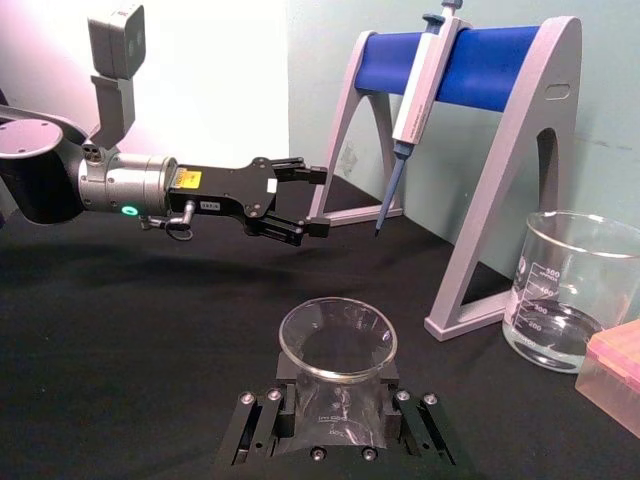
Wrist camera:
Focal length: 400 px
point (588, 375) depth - 12 inches
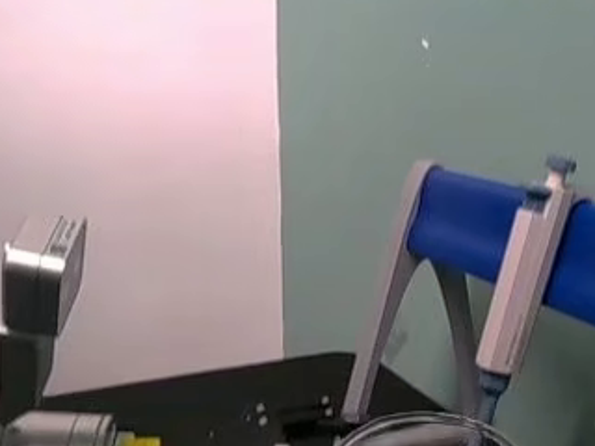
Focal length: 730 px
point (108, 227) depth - 42 inches
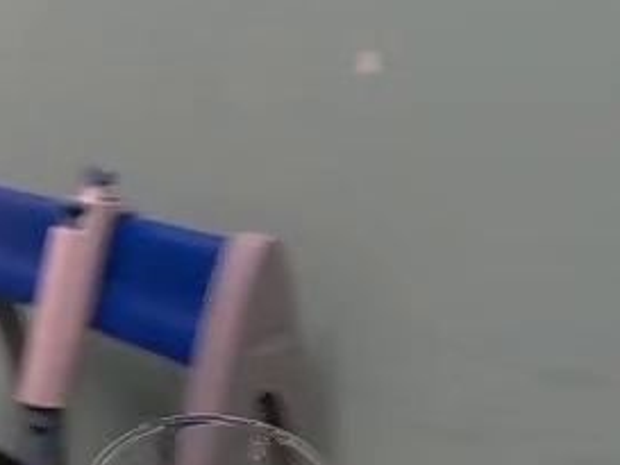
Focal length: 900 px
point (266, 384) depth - 18 inches
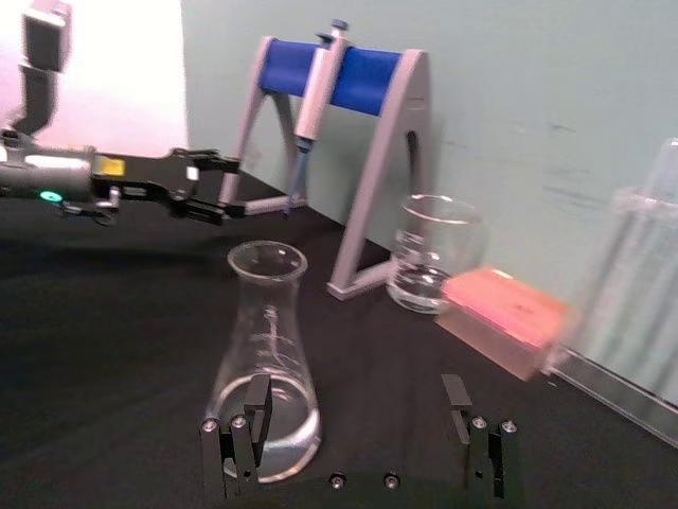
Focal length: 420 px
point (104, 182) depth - 16 inches
